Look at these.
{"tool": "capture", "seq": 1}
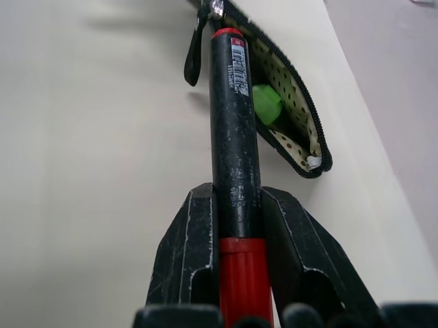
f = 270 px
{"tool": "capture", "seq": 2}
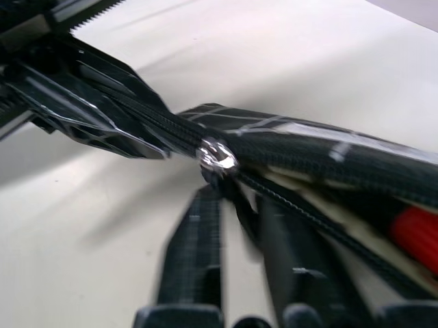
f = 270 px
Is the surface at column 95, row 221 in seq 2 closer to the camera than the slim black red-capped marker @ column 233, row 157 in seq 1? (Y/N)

N.

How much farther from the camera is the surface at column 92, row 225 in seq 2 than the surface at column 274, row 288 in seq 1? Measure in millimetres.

92 mm.

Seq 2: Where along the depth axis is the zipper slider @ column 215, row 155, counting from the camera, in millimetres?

81 mm.

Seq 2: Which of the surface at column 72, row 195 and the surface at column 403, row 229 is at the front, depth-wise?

The surface at column 403, row 229.

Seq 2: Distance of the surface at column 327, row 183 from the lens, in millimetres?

71 mm.

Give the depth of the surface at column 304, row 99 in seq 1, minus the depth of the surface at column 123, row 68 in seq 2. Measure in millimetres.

86 mm.

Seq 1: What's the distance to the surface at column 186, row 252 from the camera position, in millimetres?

61 mm.

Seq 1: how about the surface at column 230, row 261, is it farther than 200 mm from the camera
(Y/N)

N.

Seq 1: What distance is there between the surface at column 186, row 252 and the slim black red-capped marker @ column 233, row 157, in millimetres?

44 mm.

